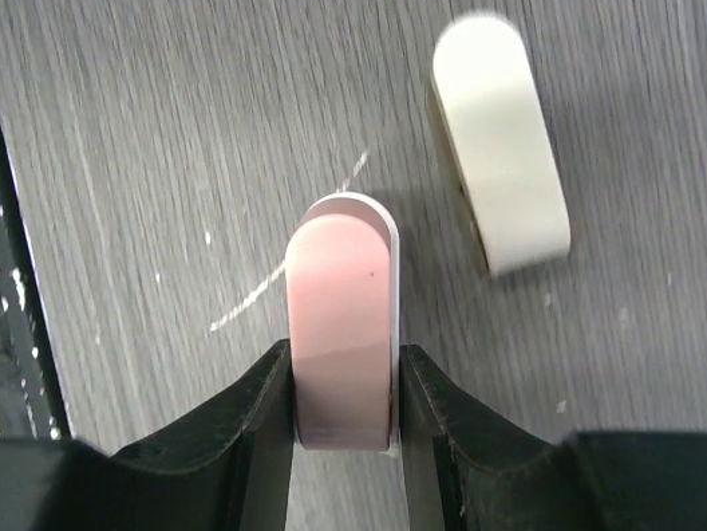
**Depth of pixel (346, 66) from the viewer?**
Approximately 17.0cm.

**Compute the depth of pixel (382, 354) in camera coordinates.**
11.9cm from the camera.

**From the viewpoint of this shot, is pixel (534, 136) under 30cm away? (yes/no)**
yes

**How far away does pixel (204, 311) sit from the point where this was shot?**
Maybe 18.0cm.

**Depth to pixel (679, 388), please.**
Estimated at 15.9cm.

